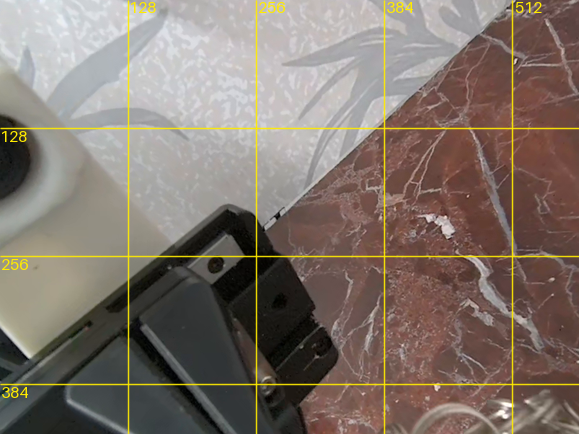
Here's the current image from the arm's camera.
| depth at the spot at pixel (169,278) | 15.3 cm. |
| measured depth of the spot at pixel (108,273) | 15.8 cm. |
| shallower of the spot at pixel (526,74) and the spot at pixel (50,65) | The spot at pixel (526,74). |
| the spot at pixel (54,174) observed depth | 12.0 cm. |
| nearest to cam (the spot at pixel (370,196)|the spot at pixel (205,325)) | The spot at pixel (205,325). |
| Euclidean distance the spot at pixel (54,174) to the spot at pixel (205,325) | 4.9 cm. |
